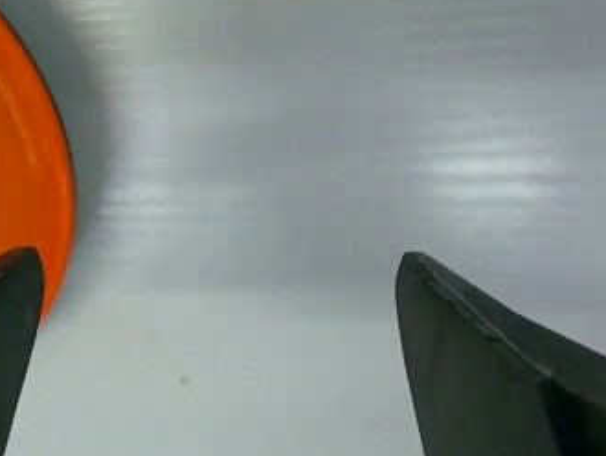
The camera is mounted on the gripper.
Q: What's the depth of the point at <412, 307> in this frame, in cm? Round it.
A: 14 centimeters
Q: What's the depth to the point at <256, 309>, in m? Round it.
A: 0.23 meters
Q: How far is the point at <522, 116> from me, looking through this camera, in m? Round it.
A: 0.20 meters
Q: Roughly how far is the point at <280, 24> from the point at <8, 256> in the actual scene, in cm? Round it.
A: 9 centimeters
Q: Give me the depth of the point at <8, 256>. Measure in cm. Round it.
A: 14 centimeters
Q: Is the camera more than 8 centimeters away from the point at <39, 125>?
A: yes
